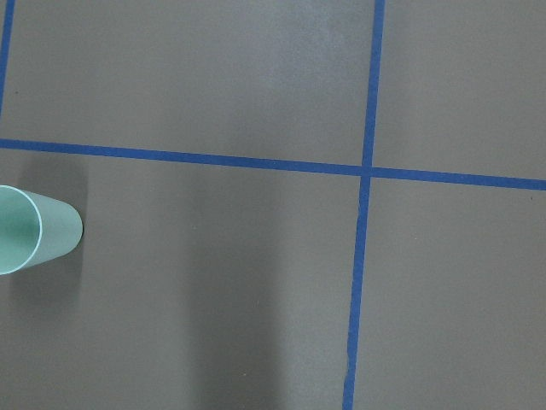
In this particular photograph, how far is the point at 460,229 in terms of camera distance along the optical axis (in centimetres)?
38.9

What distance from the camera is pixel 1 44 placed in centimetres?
43.3

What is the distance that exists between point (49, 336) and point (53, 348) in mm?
12

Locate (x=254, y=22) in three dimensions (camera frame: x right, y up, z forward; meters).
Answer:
(-0.019, 0.190, 0.412)

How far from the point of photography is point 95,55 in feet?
1.391

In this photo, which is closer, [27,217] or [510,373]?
[510,373]

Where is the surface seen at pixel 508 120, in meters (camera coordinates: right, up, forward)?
(0.233, 0.082, 0.389)

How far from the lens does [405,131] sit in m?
0.396

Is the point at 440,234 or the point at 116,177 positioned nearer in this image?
the point at 440,234

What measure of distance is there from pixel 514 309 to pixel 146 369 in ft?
1.218

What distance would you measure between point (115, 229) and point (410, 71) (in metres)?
0.345

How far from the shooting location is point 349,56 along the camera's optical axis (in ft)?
1.324

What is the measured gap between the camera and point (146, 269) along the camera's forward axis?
0.409m

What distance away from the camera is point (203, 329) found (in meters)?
0.402

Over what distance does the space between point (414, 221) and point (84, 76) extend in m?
0.379

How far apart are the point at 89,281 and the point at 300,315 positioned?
224mm

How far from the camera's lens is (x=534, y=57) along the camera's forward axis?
0.389m

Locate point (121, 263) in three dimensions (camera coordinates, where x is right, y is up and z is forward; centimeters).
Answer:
(-15.8, -6.3, 41.1)

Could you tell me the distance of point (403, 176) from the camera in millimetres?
395

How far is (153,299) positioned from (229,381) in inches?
4.45

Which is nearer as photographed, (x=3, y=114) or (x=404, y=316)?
(x=404, y=316)
